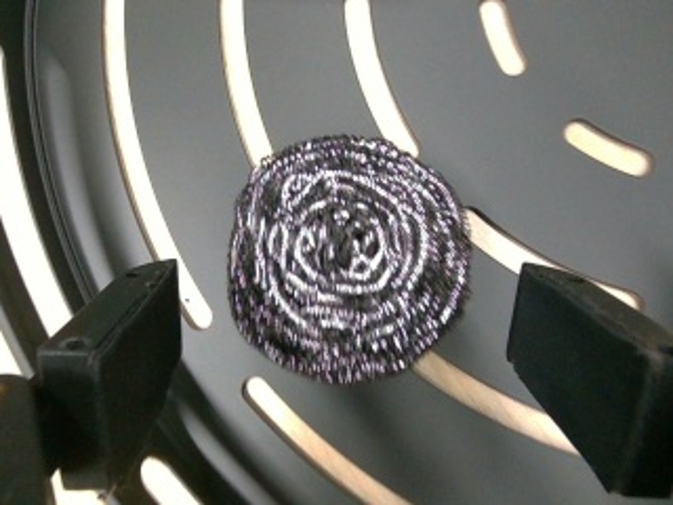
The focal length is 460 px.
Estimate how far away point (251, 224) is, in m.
0.104
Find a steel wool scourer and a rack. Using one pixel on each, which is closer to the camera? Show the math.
Steel wool scourer: at (350, 272), depth ≈ 9.9 cm
Rack: at (594, 64), depth ≈ 13.3 cm
Compare the depths: 9.9 < 13.3
Closer to the camera: steel wool scourer
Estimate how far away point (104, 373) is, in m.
0.065
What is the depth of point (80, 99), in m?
0.150
